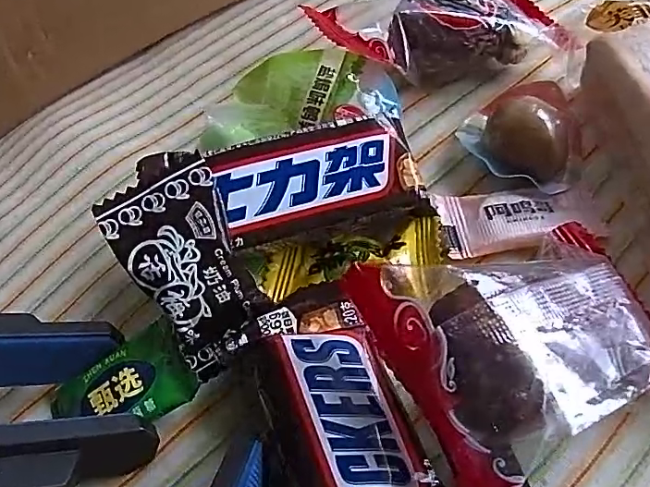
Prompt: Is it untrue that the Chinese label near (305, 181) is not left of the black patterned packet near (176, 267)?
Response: no

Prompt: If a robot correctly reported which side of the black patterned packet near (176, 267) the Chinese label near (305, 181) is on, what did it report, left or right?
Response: right

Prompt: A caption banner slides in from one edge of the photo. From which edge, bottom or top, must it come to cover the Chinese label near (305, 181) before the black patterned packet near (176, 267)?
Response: top

